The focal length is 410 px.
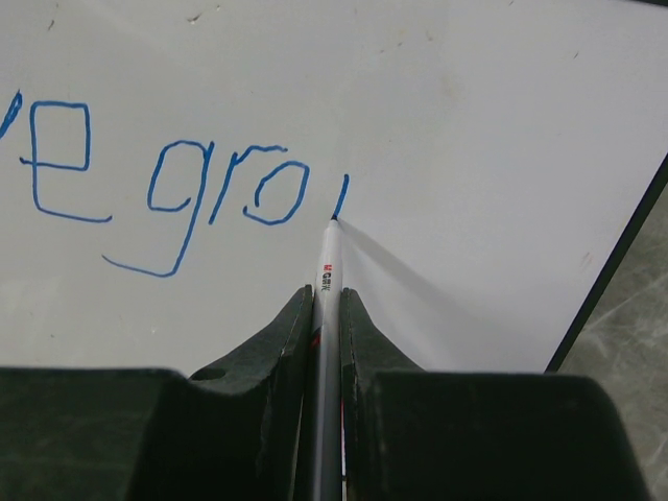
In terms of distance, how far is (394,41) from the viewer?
158mm

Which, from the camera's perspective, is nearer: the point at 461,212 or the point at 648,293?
the point at 461,212

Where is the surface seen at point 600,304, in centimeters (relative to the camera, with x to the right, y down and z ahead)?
(17.7, 3.8, 27.8)

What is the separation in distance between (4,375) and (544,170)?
0.589 feet

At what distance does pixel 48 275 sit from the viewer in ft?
0.78

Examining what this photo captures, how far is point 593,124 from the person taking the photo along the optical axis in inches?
6.20

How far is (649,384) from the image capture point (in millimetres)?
270

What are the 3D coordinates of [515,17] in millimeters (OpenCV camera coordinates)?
(63, -84, 148)

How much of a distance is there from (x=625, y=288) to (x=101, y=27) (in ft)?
1.10

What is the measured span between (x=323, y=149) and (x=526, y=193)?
89 millimetres

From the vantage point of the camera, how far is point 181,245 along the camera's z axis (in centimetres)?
21.4

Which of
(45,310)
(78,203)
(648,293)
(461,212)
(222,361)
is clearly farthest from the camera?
(648,293)

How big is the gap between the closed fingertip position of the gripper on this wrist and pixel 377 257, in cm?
5.6

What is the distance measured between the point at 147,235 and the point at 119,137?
0.167 feet

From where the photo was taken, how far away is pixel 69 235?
22.2 cm

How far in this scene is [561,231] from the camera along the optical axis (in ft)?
0.58

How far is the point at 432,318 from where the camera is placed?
0.681 feet

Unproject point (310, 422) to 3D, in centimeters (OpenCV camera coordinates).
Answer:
(-0.8, 4.4, 10.2)

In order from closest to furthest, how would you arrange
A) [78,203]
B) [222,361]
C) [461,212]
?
1. [222,361]
2. [461,212]
3. [78,203]

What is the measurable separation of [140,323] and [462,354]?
18.5 cm

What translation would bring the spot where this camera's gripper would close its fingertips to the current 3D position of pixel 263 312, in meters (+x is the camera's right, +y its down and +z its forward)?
(-0.038, 0.016, 0.074)

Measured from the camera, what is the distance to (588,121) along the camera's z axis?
0.16 m

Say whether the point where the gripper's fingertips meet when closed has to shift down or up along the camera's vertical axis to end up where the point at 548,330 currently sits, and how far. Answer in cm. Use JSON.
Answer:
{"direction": "down", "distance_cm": 2.1}

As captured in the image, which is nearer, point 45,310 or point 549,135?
point 549,135

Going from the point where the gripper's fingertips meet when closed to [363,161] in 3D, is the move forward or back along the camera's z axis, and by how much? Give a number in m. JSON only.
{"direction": "forward", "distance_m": 0.030}

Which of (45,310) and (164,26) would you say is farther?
(45,310)

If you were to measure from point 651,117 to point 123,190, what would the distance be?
0.23m
